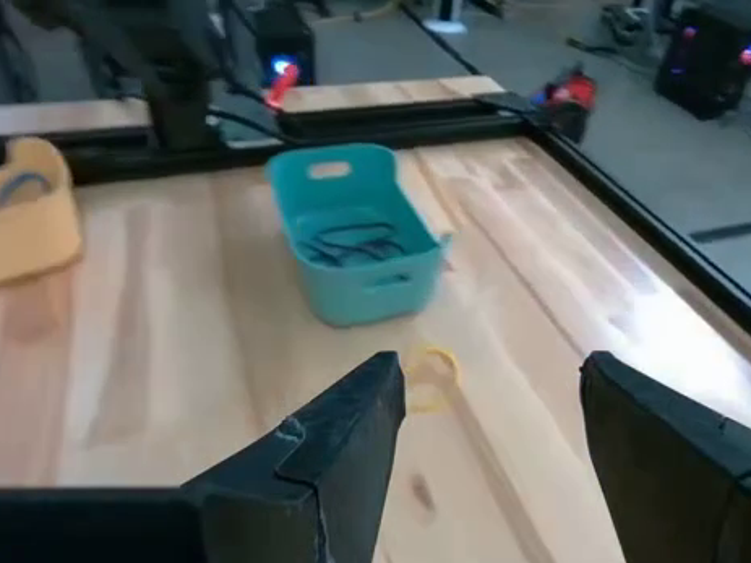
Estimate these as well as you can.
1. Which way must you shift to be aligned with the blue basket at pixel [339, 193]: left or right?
left
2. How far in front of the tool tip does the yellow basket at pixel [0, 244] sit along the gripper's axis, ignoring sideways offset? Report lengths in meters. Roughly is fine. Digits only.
0.23
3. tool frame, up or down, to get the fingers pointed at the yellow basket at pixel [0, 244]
down
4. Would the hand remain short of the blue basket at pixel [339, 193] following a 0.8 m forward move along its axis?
Nope
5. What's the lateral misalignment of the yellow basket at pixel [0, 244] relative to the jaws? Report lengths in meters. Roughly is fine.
0.30 left
